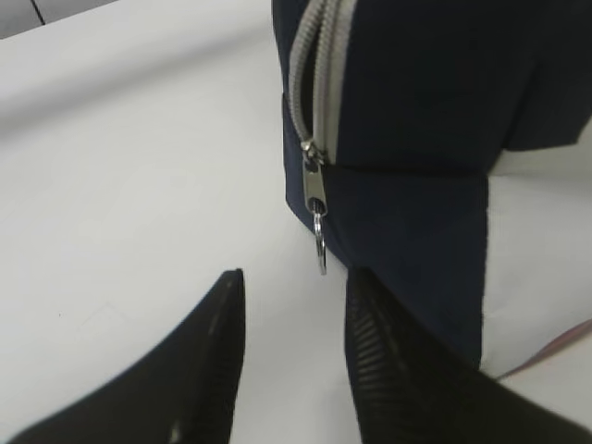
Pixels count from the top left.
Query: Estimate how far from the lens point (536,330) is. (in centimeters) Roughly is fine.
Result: ~20 centimeters.
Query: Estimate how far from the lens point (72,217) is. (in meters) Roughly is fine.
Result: ~0.31 meters.
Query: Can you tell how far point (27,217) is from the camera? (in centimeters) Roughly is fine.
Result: ~32 centimeters.
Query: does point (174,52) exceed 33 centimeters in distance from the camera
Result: Yes.
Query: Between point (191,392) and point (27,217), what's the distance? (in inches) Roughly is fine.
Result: ~12 inches.
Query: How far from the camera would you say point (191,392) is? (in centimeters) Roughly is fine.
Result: ~7 centimeters.
